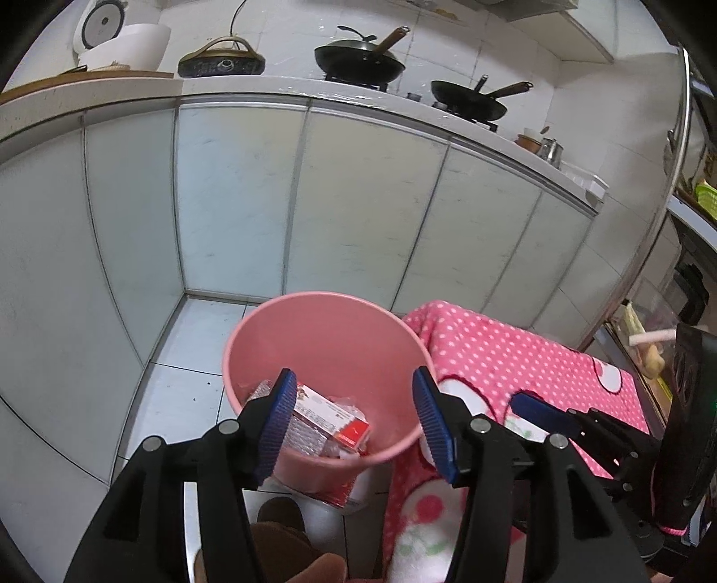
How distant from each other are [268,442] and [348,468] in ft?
0.49

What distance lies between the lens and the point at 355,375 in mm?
398

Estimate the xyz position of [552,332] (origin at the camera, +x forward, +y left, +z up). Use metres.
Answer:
(1.048, -0.915, -0.132)

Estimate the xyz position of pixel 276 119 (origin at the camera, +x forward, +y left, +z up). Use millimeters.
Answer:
(573, 206, 472)

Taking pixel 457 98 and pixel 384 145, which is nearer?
pixel 384 145

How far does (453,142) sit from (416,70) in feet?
2.12

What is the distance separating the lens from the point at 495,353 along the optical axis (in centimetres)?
34.4

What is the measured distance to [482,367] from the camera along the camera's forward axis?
0.32 m

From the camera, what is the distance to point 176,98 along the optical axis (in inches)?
18.15

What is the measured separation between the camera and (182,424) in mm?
577

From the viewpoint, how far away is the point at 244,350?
0.28 metres

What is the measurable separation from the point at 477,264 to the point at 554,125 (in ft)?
3.29

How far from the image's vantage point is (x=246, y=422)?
8.0 centimetres

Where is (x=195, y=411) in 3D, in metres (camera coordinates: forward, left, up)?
(0.616, 0.436, -0.291)

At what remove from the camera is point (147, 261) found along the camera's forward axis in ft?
1.92

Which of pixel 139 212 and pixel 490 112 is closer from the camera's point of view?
pixel 139 212

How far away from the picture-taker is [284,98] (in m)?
0.54

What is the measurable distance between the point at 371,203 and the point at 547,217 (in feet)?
2.17

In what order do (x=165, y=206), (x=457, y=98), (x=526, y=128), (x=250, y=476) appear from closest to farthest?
(x=250, y=476) → (x=165, y=206) → (x=457, y=98) → (x=526, y=128)

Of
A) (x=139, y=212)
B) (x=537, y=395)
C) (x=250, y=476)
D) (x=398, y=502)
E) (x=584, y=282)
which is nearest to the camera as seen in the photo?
(x=250, y=476)

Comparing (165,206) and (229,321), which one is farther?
(229,321)

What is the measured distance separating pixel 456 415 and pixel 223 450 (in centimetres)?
7.4

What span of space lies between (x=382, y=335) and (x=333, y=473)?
7.35 inches
